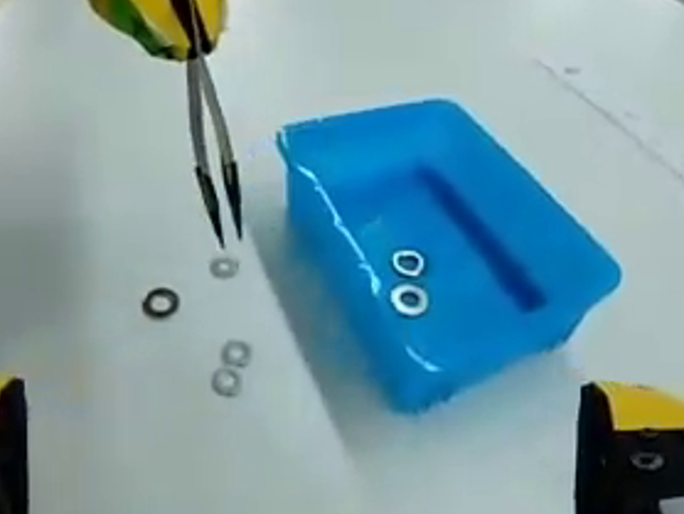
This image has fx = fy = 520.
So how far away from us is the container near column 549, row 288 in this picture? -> approximately 0.272 metres
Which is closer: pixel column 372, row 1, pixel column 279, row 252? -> pixel column 279, row 252
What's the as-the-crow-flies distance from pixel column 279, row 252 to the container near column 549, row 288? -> approximately 0.153 metres
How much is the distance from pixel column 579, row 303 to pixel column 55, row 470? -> approximately 0.239 metres
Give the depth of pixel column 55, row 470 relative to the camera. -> approximately 0.189 metres
